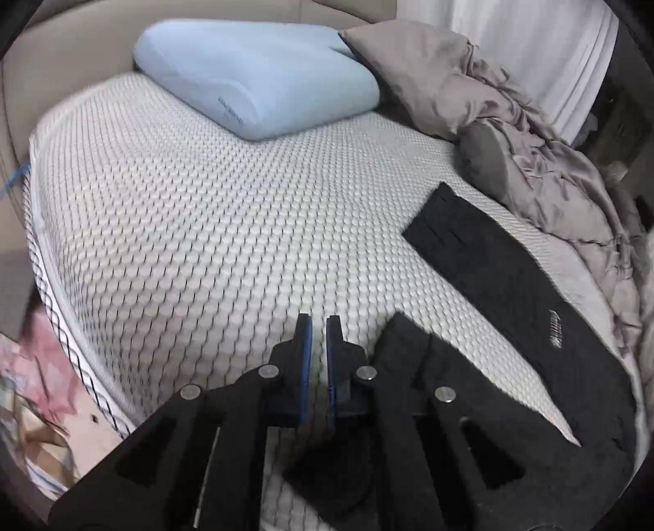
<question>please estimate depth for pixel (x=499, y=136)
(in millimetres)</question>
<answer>377 mm</answer>
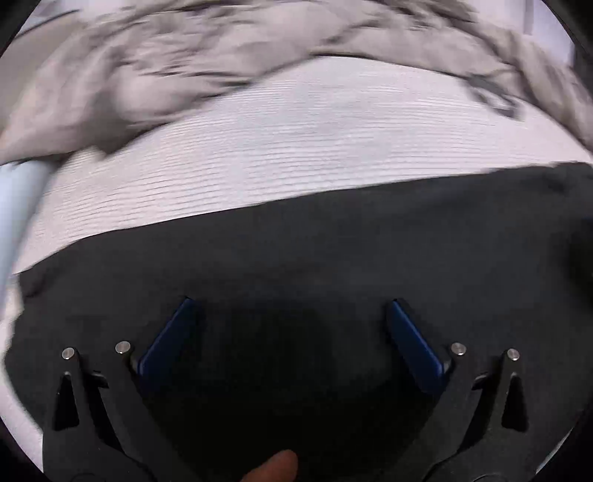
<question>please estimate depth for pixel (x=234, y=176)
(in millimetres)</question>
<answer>201 mm</answer>
